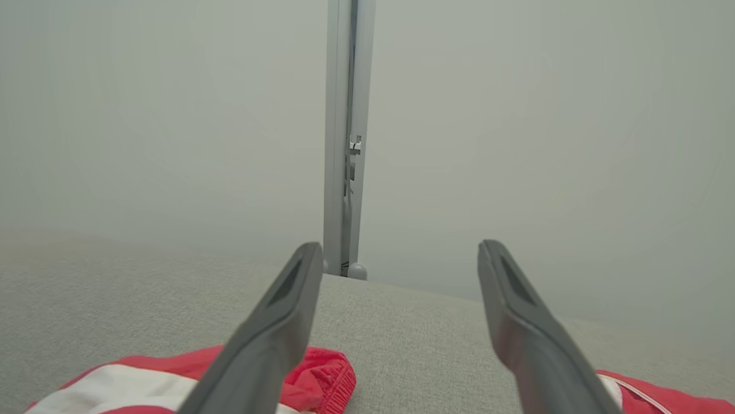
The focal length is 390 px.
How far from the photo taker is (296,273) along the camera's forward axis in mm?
94

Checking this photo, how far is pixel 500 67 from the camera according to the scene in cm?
59.9

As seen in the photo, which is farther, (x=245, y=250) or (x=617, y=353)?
(x=245, y=250)

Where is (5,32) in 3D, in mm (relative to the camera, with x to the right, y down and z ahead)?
(-730, -353, 808)

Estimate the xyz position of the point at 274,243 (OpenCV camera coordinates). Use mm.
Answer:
(-187, 75, 796)

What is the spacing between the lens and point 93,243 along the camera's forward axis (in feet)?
1.71

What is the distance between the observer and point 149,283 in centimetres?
42.2

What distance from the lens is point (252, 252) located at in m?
0.81

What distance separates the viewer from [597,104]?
575mm

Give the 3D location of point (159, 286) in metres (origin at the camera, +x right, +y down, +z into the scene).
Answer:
(-0.217, 0.083, 0.416)

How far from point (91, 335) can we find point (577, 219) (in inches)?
26.18

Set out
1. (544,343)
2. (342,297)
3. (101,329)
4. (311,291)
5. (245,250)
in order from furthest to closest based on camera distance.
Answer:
(245,250), (342,297), (101,329), (311,291), (544,343)

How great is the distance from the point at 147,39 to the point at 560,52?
71.2 cm

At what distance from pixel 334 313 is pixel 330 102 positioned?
41.2cm

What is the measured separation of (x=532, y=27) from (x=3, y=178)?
117.6 centimetres

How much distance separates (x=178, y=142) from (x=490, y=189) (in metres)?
0.60

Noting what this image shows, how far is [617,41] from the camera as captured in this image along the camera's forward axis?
0.54 m

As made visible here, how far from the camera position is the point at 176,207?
83.2cm

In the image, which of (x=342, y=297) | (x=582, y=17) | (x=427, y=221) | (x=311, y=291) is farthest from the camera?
(x=427, y=221)

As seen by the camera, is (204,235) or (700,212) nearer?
(700,212)

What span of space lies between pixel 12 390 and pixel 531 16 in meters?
0.70

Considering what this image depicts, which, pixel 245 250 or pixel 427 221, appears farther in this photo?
pixel 245 250

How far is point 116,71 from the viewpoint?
0.77 meters
